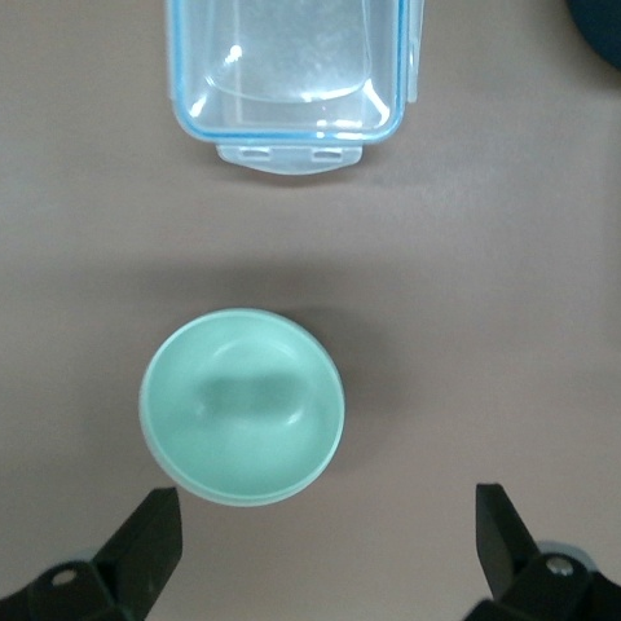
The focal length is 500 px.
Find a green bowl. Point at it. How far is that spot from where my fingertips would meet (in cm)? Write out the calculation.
Where the fingertips would meet: at (328, 494), depth ≈ 16.4 cm
Green bowl: at (242, 393), depth ≈ 37.4 cm
Ahead = object depth − fingertip depth = 37.4 − 16.4 = 21.0 cm
Right of the fingertips ≈ -7.8 cm
Down from the fingertips ≈ 0.1 cm
Distance = √(ahead² + right² + down²) = √(21.0² + (-7.8)² + 0.1²) = 22.4 cm
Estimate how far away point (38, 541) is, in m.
0.39
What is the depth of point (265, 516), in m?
0.39
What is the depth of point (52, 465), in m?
0.38
